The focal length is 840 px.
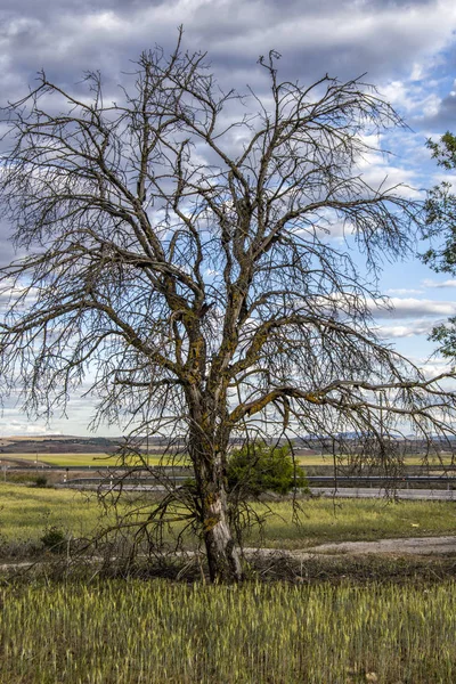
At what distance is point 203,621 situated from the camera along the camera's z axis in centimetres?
821

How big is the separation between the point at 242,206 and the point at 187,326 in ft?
6.67

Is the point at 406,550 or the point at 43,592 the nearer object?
the point at 43,592

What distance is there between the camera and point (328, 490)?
40219 mm

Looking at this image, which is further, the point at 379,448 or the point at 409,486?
the point at 409,486

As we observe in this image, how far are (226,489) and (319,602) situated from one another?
2370 millimetres

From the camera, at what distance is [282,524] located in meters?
24.2

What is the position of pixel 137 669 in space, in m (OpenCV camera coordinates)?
(-0.76, 2.74, 6.98)

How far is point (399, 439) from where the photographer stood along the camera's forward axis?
10.9m

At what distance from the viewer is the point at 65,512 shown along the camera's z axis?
28031 millimetres

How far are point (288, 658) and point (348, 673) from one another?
0.52m

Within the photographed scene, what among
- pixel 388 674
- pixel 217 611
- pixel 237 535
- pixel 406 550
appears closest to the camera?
pixel 388 674

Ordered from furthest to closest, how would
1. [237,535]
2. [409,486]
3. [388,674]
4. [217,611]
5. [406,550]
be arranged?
[409,486]
[406,550]
[237,535]
[217,611]
[388,674]

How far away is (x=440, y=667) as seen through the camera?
7.20m

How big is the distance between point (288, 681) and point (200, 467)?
4.14 m

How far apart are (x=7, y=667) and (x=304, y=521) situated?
59.1ft

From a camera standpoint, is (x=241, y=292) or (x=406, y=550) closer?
(x=241, y=292)

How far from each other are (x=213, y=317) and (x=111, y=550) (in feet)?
11.0

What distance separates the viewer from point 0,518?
26812 millimetres

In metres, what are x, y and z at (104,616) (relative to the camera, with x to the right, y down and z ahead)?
(-1.25, 2.77, 8.45)

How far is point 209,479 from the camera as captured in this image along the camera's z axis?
1058 cm

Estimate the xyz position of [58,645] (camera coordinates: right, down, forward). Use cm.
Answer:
(-161, 289, 795)

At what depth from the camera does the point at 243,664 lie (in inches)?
272
